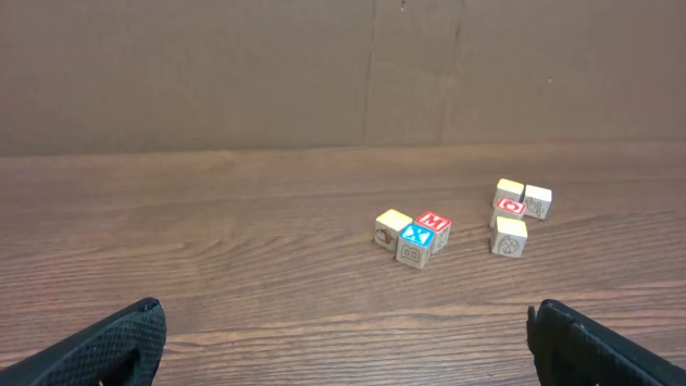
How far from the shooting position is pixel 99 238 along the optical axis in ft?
1.251

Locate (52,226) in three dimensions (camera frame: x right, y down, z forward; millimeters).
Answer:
(-329, 38, 397)

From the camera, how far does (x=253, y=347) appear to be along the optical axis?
10.82 inches

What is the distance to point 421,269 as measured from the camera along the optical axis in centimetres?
36.0

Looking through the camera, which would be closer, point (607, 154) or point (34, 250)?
point (34, 250)

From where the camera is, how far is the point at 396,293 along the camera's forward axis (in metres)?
0.330

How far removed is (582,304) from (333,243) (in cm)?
24.8

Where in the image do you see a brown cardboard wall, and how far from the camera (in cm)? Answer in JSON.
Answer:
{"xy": [320, 72], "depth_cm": 57.0}

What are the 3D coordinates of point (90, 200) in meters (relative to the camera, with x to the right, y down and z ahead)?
(-0.322, 0.010, 0.447)

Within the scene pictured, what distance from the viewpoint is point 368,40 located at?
557 millimetres

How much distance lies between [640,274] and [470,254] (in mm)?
176

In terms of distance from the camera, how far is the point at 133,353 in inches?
2.82

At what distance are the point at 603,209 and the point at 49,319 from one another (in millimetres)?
634

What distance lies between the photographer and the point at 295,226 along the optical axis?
16.37 inches

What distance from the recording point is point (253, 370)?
0.258 metres

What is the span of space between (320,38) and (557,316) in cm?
54.6

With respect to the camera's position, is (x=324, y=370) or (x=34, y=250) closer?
(x=324, y=370)

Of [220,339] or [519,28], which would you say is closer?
[220,339]
